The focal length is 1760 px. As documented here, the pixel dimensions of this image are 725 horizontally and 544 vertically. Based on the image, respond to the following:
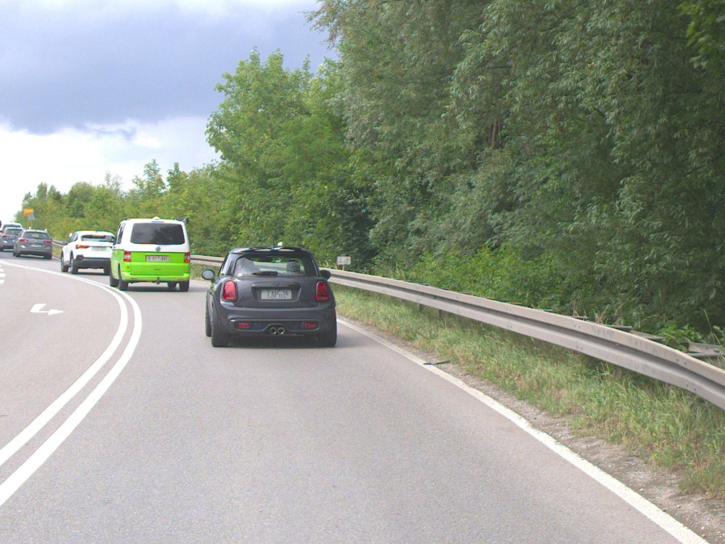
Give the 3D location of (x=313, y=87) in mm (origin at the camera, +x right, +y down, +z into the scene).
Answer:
(-1713, -6354, 61215)

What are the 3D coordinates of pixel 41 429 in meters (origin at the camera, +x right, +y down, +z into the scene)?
(-2.55, 1.25, 13.97)

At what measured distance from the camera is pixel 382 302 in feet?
116

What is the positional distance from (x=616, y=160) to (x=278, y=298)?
4.85 m

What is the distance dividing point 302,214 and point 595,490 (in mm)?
46958

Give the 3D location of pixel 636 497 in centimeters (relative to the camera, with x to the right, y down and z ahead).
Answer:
(162, 132, 1047)

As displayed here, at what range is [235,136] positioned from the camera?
202ft

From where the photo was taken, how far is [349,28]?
25.4 meters

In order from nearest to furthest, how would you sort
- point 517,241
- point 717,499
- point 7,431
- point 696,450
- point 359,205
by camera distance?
point 717,499
point 696,450
point 7,431
point 517,241
point 359,205

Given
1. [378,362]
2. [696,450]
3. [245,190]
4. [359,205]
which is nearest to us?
[696,450]

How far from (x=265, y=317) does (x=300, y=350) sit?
1168 mm

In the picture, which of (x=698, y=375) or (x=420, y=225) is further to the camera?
(x=420, y=225)

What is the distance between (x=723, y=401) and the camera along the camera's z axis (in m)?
11.8

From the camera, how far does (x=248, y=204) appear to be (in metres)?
66.6

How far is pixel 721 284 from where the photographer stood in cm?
2134

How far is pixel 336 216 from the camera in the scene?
177 ft

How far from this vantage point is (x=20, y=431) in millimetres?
13942

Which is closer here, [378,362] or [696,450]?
[696,450]

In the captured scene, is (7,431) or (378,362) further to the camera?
(378,362)

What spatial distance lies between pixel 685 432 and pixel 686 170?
929 centimetres

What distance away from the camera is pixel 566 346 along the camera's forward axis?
58.4ft

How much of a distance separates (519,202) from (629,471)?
1096 inches

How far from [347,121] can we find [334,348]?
29658 mm
